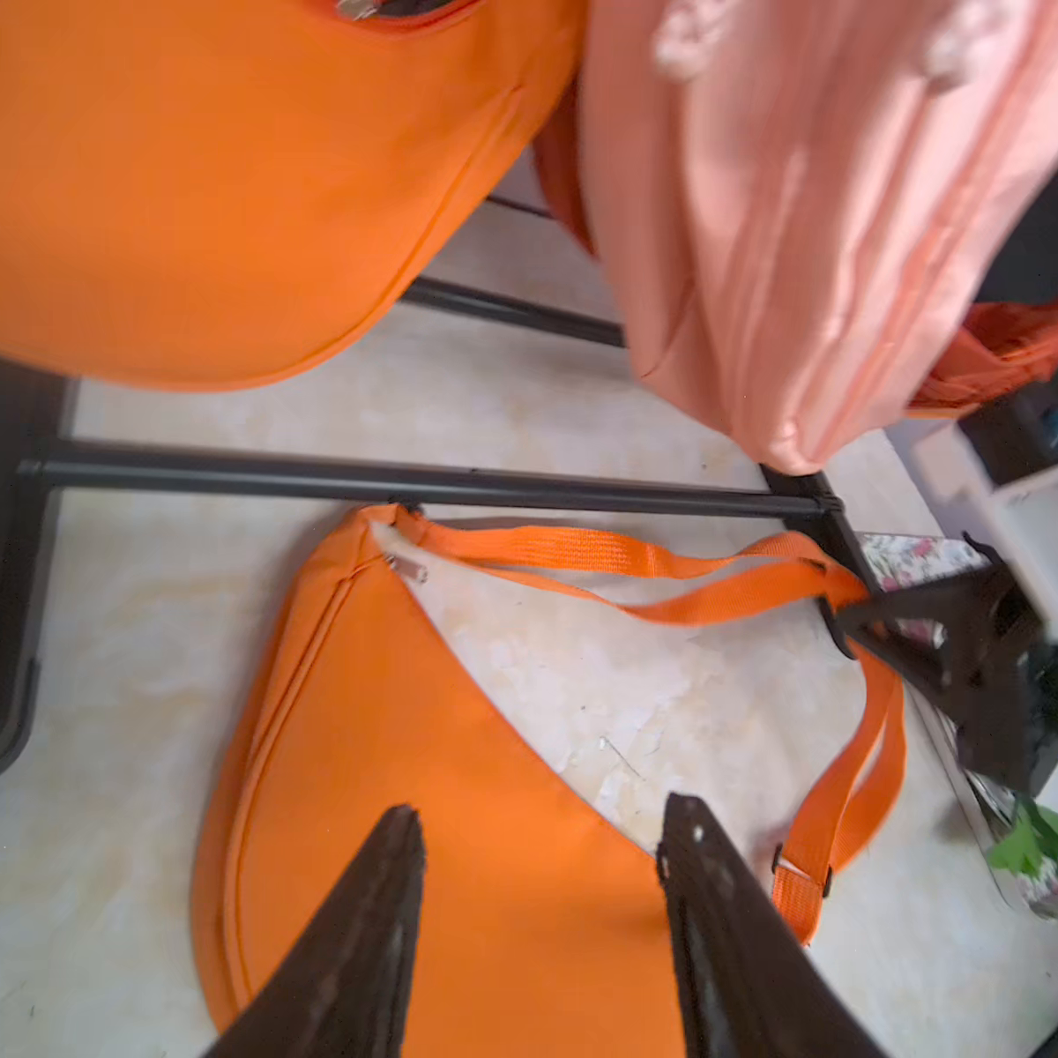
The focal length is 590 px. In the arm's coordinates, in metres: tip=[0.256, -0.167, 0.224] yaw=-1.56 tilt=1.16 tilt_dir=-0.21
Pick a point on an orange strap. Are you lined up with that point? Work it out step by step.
Orange strap: at (842, 813)
Where the gripper would land if it went straight down: (314, 923)
Offset right in the picture ≈ 0.314 m
Offset up in the picture ≈ 0.062 m
Picture right, in the arm's axes = (cos(yaw), sin(yaw)) = (cos(-1.56), sin(-1.56)) = (0.011, -1.000)
Picture up, in the arm's axes = (-sin(yaw), cos(yaw)) = (1.000, 0.011)
Move = offset right × picture right + offset up × picture up = 0.314 × (0.011, -1.000) + 0.062 × (1.000, 0.011) = (0.065, -0.313) m
Goal = tip + move = (0.256, -0.167) + (0.065, -0.313) = (0.321, -0.480) m
Length of the move = √(0.065² + (-0.313)²) = 0.320 m
Lined up (within 0.02 m)? 0.320 ≥ 0.02, so no
